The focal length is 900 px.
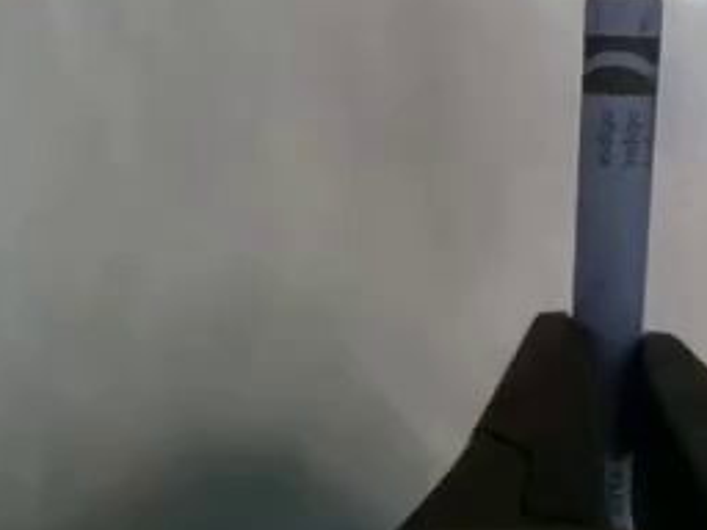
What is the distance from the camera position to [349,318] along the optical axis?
16.3 cm

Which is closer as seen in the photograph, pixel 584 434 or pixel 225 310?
pixel 584 434

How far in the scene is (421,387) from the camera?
16.6 centimetres

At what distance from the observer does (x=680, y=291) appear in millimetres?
161

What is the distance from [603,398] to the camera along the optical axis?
0.279 feet

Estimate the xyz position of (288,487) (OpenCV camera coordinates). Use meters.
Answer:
(-0.011, 0.041, 0.173)

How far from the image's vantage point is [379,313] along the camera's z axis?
0.534 feet

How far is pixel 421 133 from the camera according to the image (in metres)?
0.152

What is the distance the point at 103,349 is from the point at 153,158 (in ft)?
0.116

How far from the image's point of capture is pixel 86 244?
6.35 inches

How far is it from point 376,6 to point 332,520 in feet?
0.311

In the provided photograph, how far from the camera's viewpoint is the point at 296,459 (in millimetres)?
171

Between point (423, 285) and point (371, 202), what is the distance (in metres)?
0.018

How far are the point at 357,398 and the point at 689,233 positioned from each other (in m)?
0.068

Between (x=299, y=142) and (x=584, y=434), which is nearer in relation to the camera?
(x=584, y=434)

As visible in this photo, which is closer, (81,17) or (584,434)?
(584,434)

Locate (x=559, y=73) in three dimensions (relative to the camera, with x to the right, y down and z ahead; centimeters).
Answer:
(3.5, -3.3, 14.8)

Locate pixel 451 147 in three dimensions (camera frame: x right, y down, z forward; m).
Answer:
(0.017, -0.020, 0.153)

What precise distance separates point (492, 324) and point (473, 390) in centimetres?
1.3

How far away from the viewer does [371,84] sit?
15.0 centimetres

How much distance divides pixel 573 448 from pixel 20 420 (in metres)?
0.127
